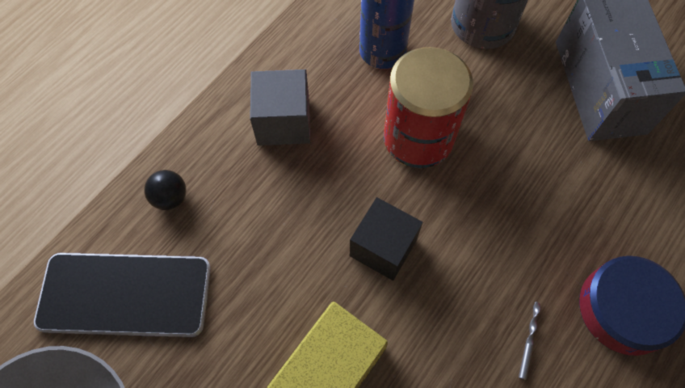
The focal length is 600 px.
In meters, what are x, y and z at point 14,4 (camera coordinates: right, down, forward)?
(-0.822, -0.475, 1.494)

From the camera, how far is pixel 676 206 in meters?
0.60

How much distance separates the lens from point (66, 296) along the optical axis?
1.817 ft

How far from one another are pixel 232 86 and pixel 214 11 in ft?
3.00

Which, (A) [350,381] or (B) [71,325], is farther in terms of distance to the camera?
(B) [71,325]

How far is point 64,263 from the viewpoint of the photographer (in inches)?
22.32

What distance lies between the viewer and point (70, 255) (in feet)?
1.87

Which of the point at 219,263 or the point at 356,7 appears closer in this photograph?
the point at 219,263

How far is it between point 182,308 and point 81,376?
102mm

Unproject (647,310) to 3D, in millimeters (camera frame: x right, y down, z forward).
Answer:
(266, 102, 520)

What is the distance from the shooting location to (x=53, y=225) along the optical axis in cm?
125.4

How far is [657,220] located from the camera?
592 mm

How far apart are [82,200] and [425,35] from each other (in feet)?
2.96

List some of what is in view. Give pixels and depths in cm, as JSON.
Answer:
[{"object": "phone", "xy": [123, 295], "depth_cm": 55.4}]

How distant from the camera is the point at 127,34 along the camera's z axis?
4.776ft

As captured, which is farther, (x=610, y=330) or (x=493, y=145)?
(x=493, y=145)

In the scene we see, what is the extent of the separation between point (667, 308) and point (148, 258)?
0.47 m

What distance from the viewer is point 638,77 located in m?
0.56
